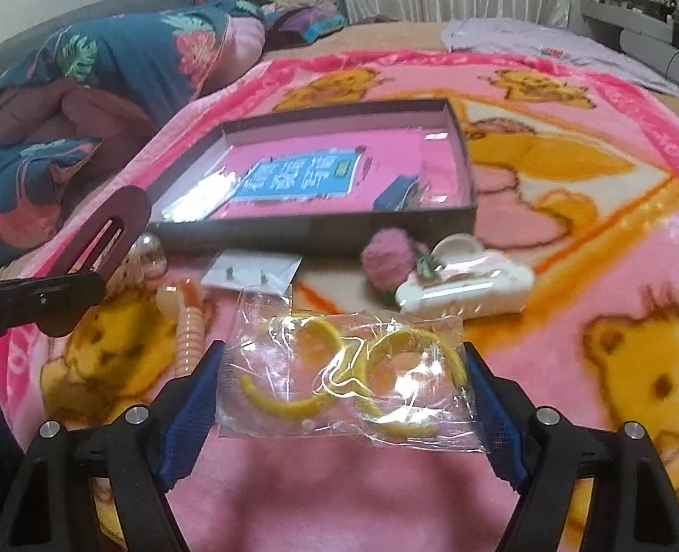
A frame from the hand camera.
1. dist the spot at 343,430 to the spot at 371,459? (Unit: m)
0.06m.
2. Of the two, the spot at 585,43 and the spot at 464,101, which is closest to the camera?
The spot at 464,101.
3. depth from camera for the spot at 371,459
(Unit: m)
0.13m.
4. Tell me how far into the scene the spot at 254,226 sits, measured from the camera. (Unit: m)
0.22m.
